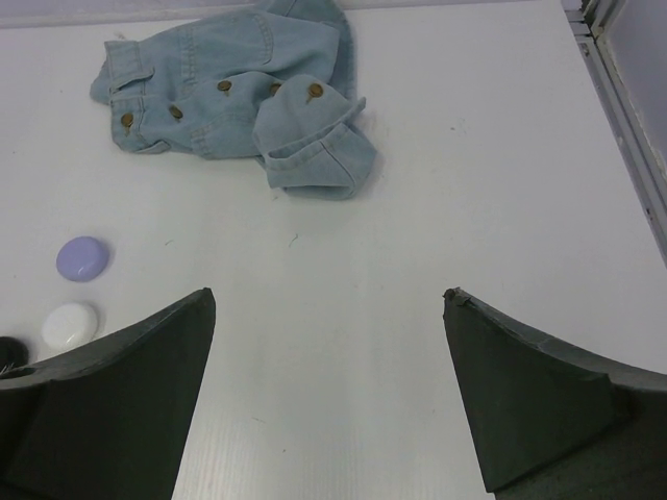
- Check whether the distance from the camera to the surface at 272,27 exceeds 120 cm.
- no
